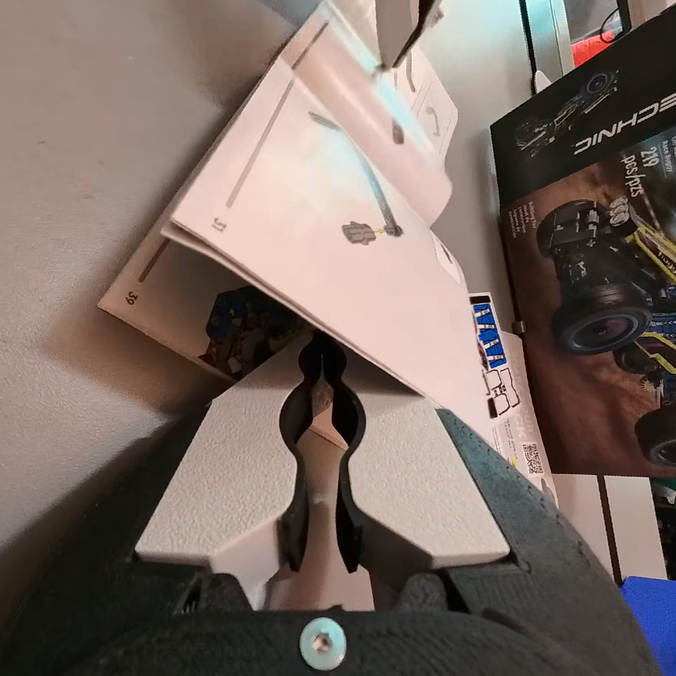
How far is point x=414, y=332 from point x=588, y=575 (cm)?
About 7.0 centimetres apart.
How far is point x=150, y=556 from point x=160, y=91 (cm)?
About 14.0 centimetres apart.
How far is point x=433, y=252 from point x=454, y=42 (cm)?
About 23.8 centimetres apart.
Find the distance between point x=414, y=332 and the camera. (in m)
It's about 0.116 metres away.
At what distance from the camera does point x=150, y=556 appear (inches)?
It's roughly 2.3 inches from the lens.
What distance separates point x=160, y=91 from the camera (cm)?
Around 13.4 centimetres.
